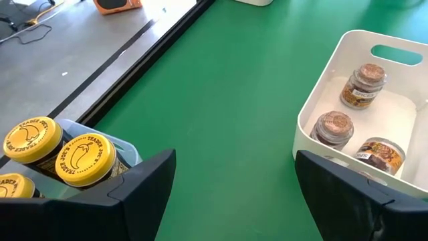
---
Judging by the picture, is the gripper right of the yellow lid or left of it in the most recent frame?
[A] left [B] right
B
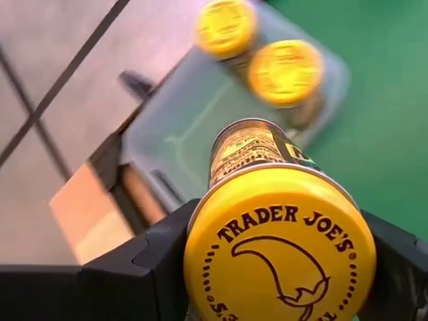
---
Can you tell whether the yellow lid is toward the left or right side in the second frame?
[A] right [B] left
A
